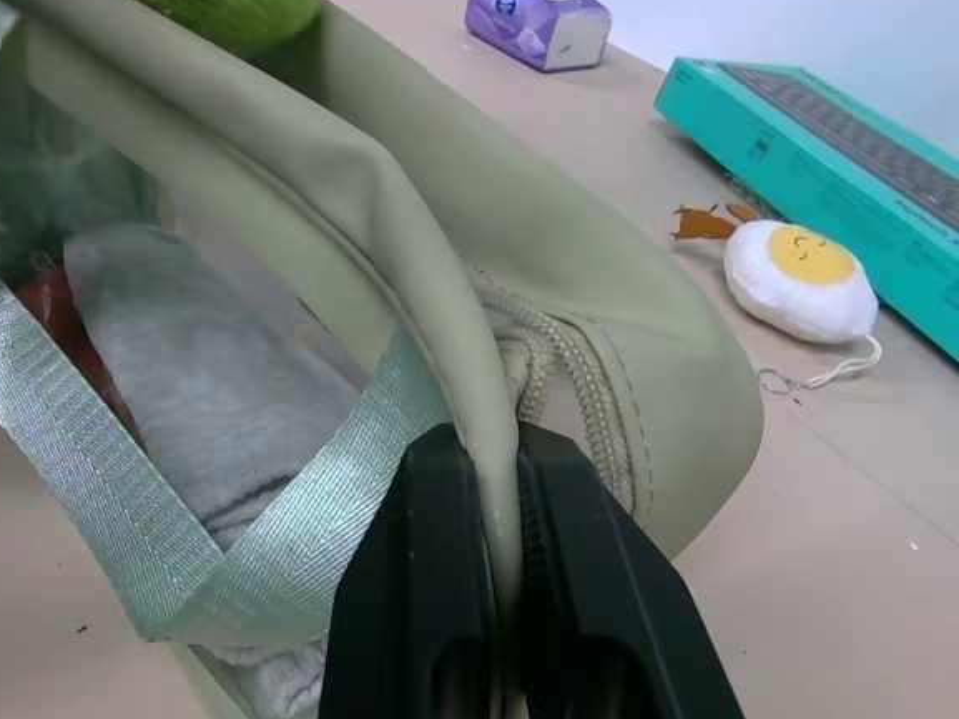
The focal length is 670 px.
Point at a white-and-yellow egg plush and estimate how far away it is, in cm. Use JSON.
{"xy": [795, 278], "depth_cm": 35.9}
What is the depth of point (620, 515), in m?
0.071
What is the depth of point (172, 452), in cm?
15.7
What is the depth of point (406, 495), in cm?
7.0
